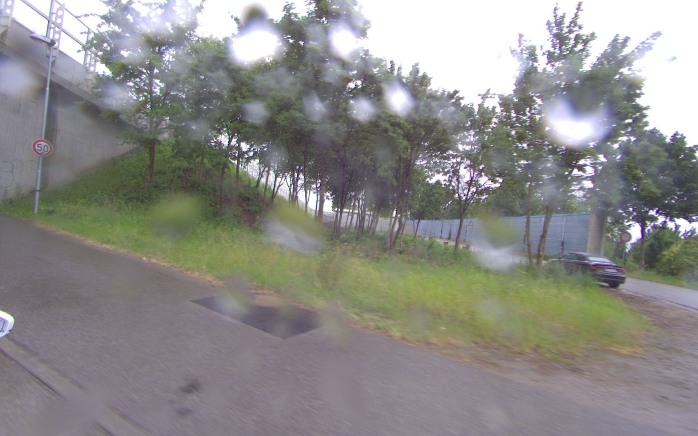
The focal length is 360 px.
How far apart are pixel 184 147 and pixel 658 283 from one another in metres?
27.7

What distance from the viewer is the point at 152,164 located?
19.6 metres

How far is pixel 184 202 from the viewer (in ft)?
66.8

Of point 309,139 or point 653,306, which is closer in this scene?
point 309,139

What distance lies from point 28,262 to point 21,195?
52.3 feet

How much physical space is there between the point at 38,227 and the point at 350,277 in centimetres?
1080

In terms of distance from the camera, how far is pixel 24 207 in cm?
1561

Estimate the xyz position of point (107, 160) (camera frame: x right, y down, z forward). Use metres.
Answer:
(-16.04, -4.30, 23.62)

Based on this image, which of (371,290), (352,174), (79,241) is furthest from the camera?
(352,174)

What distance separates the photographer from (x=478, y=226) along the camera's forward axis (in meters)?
59.4

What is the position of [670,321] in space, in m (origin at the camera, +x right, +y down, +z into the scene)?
(8.44, 2.37, 9.47)

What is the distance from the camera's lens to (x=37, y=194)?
61.9 feet

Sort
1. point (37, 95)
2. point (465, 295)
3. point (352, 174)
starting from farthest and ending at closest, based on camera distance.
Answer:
point (352, 174), point (37, 95), point (465, 295)

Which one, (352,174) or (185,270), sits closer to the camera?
(185,270)

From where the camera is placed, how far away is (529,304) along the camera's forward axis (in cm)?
650

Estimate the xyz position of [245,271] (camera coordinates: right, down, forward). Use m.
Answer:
(-2.12, 0.86, 7.24)

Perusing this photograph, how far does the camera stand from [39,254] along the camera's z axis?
723 cm

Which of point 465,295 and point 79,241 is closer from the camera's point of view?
point 465,295

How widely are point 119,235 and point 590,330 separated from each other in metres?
11.9

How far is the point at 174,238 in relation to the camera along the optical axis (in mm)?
11335

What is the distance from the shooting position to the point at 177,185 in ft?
71.3

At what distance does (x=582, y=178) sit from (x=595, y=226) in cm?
1988

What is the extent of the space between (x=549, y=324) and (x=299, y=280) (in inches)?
180
